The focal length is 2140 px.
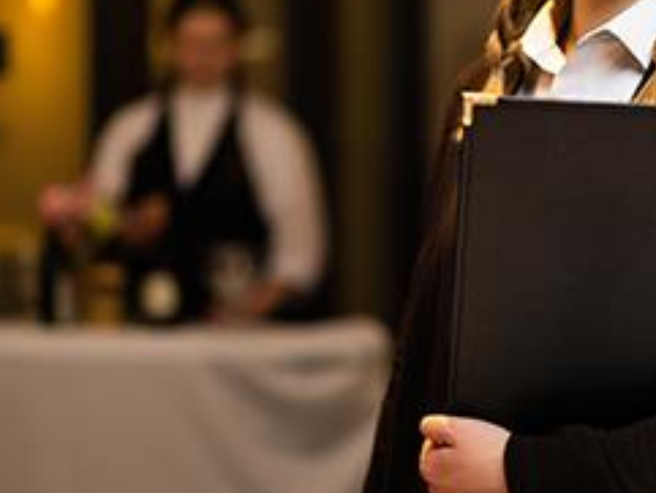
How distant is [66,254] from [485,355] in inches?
114

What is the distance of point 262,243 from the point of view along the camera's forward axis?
5.25 m

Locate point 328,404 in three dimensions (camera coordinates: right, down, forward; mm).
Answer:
(0, 319, 4334)

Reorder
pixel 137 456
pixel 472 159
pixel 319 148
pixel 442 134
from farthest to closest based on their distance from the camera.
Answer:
pixel 319 148
pixel 137 456
pixel 442 134
pixel 472 159

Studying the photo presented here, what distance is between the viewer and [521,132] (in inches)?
68.5

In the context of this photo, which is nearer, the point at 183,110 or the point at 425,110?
the point at 183,110

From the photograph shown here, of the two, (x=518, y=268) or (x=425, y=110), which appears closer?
(x=518, y=268)

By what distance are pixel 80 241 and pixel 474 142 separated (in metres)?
2.92

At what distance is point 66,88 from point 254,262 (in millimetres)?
911

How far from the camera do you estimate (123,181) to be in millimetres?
5208

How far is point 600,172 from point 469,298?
5.9 inches

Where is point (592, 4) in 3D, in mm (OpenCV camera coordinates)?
(241, -222, 1954)

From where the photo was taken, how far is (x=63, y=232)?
4593mm

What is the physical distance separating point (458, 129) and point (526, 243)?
10.9 inches

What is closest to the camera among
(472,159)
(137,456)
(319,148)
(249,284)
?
(472,159)

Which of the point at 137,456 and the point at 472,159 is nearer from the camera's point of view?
the point at 472,159

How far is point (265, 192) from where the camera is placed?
17.1 feet

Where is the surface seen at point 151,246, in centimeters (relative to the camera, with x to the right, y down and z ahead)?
(-42, 0, 512)

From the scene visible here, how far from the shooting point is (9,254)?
5681mm

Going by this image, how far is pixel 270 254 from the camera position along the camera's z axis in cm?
525

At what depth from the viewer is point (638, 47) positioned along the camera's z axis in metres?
1.91

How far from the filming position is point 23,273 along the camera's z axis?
5700 millimetres

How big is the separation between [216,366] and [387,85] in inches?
104
